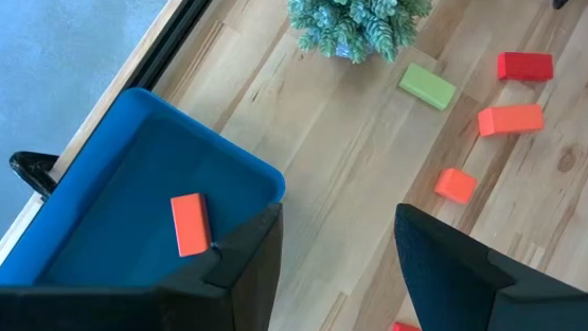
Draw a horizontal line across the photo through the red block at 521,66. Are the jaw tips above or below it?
In the photo, the jaw tips are below the red block at 521,66.
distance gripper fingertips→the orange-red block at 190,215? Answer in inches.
The orange-red block at 190,215 is located 11.2 inches from the end effector's fingertips.
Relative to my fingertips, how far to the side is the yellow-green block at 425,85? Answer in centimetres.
The off-center distance of the yellow-green block at 425,85 from the gripper centerline is 12.0 centimetres to the right.
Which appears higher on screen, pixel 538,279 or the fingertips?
In the picture, the fingertips appear higher than pixel 538,279.
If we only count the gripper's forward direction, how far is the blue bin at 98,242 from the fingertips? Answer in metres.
The remaining forward travel before the fingers are even with the blue bin at 98,242 is 0.225 metres.
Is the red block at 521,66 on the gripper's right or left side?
In the photo, the red block at 521,66 is found to the right of the gripper.
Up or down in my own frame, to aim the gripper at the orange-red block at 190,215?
To aim directly at the orange-red block at 190,215, the end effector must shift, in its own frame, down.
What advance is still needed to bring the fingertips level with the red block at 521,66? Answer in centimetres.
To be level with the red block at 521,66, the gripper must still advance 33.2 centimetres.
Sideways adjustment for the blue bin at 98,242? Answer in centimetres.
The arm's lateral step to align the jaws with the blue bin at 98,242 is 24.9 centimetres to the left.
